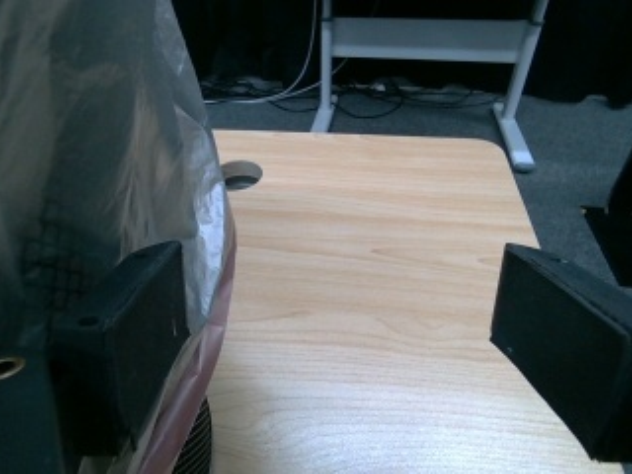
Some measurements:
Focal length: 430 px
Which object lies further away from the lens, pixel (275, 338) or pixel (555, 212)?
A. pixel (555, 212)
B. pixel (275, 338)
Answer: A.
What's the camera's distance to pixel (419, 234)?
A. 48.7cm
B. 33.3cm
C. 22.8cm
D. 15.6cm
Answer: B.
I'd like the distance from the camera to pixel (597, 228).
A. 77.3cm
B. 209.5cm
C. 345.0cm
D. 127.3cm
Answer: D.
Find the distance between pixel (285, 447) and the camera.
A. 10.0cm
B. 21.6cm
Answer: B.
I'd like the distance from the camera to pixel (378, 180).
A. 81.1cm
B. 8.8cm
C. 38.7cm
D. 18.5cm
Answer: C.
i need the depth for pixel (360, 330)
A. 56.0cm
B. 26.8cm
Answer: B.
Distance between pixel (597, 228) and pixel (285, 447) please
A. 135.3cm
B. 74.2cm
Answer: A.
